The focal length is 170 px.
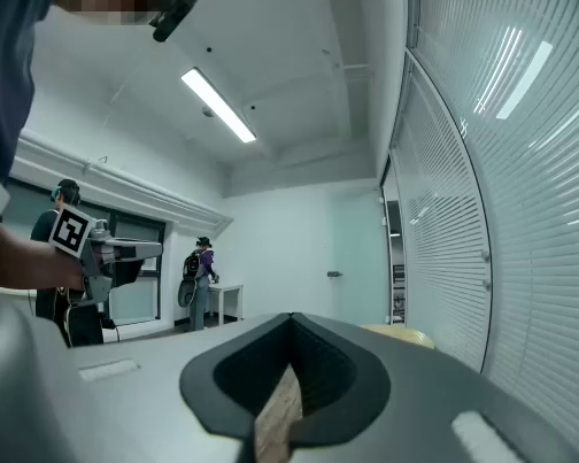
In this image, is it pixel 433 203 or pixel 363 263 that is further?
pixel 363 263

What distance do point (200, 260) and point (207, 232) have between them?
3.586ft

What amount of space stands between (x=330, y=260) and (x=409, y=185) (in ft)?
5.254

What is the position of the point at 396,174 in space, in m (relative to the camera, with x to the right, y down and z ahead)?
(1.065, -0.570, 1.512)

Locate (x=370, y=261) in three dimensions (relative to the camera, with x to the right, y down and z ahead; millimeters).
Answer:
(1166, 433, 2350)

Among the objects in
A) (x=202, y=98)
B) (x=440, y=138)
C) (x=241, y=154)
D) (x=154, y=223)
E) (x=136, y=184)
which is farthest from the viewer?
(x=241, y=154)

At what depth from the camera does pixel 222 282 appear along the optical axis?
314.9 centimetres

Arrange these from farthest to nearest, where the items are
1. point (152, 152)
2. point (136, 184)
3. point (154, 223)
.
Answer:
point (154, 223) > point (152, 152) > point (136, 184)

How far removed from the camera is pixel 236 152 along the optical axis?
10.864 feet

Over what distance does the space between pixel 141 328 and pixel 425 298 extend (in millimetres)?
3509

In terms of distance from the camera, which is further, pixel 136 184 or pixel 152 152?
pixel 152 152

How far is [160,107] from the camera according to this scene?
1979mm

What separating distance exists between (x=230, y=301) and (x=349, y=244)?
241.5 cm

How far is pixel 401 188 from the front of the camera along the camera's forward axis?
1455 millimetres

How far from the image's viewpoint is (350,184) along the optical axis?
8.758ft

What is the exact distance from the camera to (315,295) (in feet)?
8.435

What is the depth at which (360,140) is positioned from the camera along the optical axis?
274.1 centimetres

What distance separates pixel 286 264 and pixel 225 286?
3.494 feet

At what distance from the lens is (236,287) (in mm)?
2857

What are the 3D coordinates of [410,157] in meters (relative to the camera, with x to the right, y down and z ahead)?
(0.957, -0.581, 1.144)

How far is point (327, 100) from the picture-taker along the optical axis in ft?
7.027

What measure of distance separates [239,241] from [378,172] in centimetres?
268.0

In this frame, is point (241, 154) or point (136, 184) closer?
point (136, 184)
